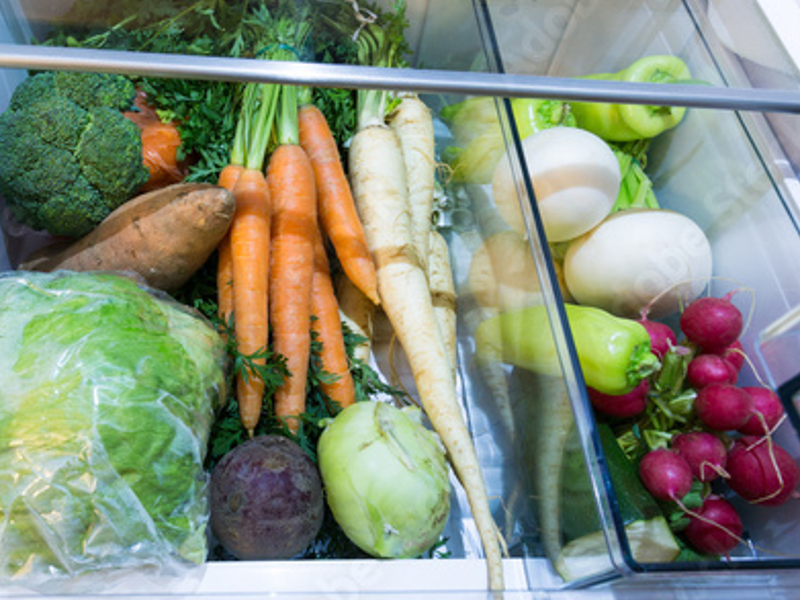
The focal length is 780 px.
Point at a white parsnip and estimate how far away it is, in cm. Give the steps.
Position in the image: (416, 318)
Edge pixels: (359, 130), (502, 588)
Apparent size = sqrt((502 - 359)^2 + (588 - 130)^2) = 480 px
Actual size ≈ 29.8 cm
Distance = focal length * actual size / apparent size = 780 * 29.8 / 480 = 48.4 cm
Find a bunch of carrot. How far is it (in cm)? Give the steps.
Position in the image: (287, 250)
Edge pixels: (283, 25), (291, 431)
Apparent size = sqrt((291 - 283)^2 + (431 - 25)^2) = 406 px
Actual size ≈ 24.9 cm
Distance = focal length * actual size / apparent size = 780 * 24.9 / 406 = 47.8 cm
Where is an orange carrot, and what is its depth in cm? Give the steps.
Position in the image: (291, 273)
Edge pixels: (291, 144), (291, 431)
Apparent size = 431 - 144 = 287 px
Actual size ≈ 17.5 cm
Distance = focal length * actual size / apparent size = 780 * 17.5 / 287 = 47.6 cm
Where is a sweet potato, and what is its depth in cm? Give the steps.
Position in the image: (150, 236)
Edge pixels: (21, 267), (234, 211)
Apparent size = sqrt((234 - 21)^2 + (267 - 211)^2) = 220 px
Actual size ≈ 12.6 cm
Distance = focal length * actual size / apparent size = 780 * 12.6 / 220 = 44.7 cm
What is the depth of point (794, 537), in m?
0.38
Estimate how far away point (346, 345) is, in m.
0.49
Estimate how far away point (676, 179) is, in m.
0.49
